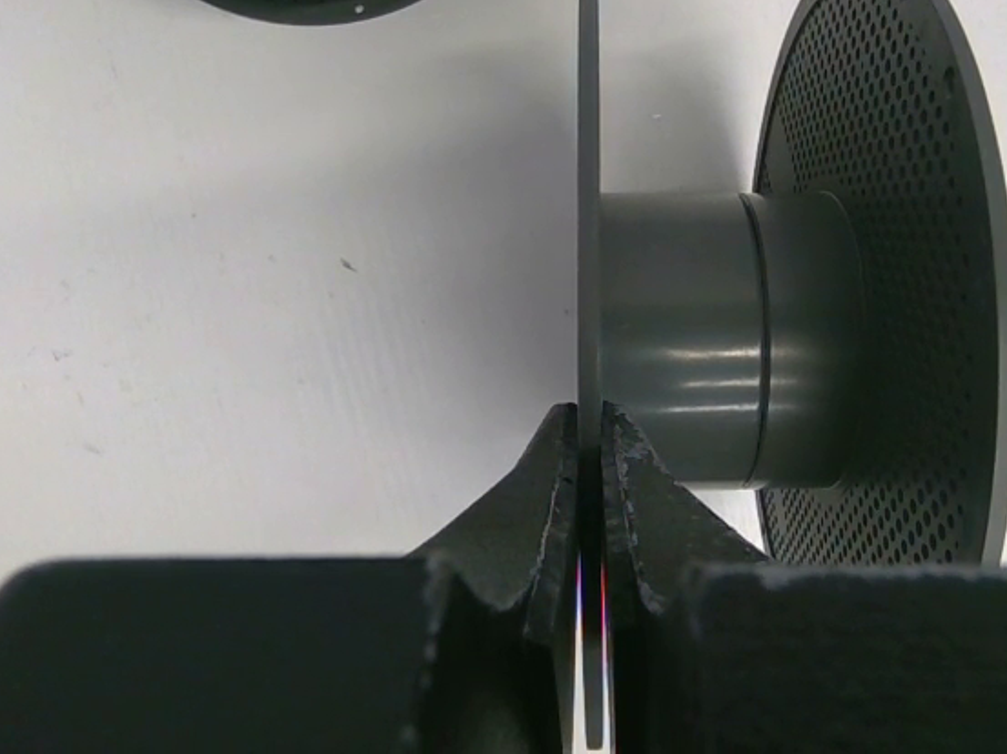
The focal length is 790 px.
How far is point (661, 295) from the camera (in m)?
0.177
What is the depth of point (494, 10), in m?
0.306
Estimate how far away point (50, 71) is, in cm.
30.5
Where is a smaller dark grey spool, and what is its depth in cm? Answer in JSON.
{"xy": [729, 266], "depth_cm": 18.1}
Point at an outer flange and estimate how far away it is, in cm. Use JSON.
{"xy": [878, 126], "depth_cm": 17.3}
